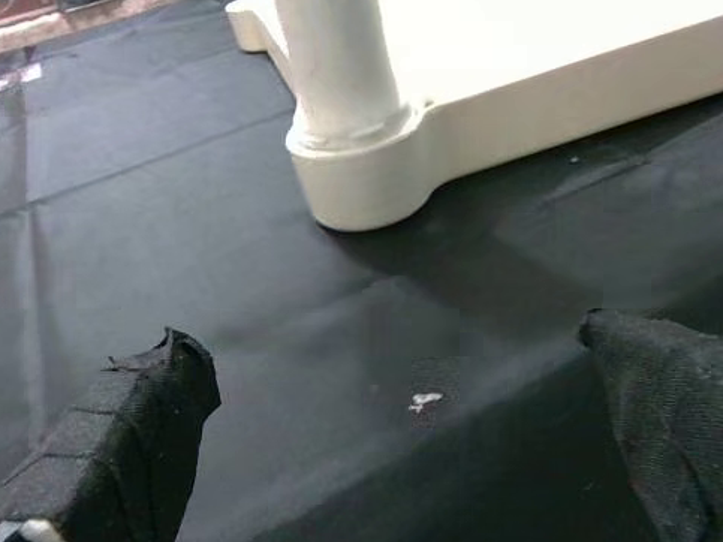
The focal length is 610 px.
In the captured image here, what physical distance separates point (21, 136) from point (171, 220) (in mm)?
235

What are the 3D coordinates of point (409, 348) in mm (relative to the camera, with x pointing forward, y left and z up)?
(177, -14, -22)

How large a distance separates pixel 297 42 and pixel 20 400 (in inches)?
5.99

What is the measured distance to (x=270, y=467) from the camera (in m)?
0.15

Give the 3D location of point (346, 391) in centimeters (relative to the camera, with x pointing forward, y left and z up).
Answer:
(16.9, 0.4, -3.3)

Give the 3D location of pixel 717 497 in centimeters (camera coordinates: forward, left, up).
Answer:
(7.0, -4.2, -2.7)

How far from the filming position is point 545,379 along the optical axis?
0.16 m

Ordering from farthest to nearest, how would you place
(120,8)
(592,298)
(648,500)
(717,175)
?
1. (120,8)
2. (717,175)
3. (592,298)
4. (648,500)

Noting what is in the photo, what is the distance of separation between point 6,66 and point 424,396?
27.10 inches

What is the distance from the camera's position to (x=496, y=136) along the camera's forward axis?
250 mm

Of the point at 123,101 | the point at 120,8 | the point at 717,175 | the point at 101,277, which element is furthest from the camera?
the point at 120,8

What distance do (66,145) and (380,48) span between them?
277 millimetres

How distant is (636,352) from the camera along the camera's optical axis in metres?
0.09

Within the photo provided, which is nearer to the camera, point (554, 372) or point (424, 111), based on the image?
point (554, 372)

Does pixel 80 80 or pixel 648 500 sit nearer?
pixel 648 500

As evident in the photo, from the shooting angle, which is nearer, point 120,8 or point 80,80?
point 80,80

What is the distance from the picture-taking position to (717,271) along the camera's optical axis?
17.6 cm

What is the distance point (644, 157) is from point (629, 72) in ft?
0.14

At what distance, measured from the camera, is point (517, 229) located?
0.22 meters

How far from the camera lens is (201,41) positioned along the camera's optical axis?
0.57 metres

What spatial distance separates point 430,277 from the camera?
0.20 meters

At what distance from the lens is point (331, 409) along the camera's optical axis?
0.17 metres

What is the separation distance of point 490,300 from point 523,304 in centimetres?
1.0
